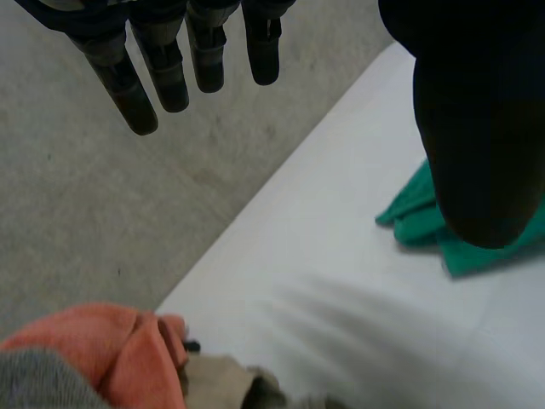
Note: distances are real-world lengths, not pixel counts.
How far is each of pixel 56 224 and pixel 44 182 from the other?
7.2cm

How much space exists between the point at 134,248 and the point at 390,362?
1.684 feet

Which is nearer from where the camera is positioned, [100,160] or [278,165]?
[100,160]

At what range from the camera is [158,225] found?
0.637 meters

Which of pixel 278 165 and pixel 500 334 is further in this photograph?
pixel 278 165

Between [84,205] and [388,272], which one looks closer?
[388,272]

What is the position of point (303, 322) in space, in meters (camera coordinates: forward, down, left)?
(0.316, 0.109, -0.029)

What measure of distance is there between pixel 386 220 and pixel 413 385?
0.162 metres

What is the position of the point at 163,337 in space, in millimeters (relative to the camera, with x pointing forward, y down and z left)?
(348, 137, 114)

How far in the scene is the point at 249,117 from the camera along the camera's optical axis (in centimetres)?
72.4

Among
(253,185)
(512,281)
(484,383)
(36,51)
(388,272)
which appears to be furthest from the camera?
(253,185)

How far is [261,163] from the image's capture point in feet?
2.418

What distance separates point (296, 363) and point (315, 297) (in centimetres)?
6.8

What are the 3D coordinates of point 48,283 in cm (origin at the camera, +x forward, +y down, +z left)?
(55.4, 12.7, 37.6)

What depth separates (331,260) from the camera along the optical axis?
1.179ft

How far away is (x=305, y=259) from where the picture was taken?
1.300ft

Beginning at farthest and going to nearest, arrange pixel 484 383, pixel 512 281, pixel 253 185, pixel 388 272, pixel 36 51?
pixel 253 185 → pixel 36 51 → pixel 388 272 → pixel 512 281 → pixel 484 383

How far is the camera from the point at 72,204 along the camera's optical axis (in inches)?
22.42

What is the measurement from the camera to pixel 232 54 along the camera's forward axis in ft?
2.308

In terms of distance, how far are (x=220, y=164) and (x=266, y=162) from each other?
107mm

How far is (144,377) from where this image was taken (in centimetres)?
29.3

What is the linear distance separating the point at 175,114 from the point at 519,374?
0.632m

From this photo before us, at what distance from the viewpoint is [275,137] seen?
754 millimetres
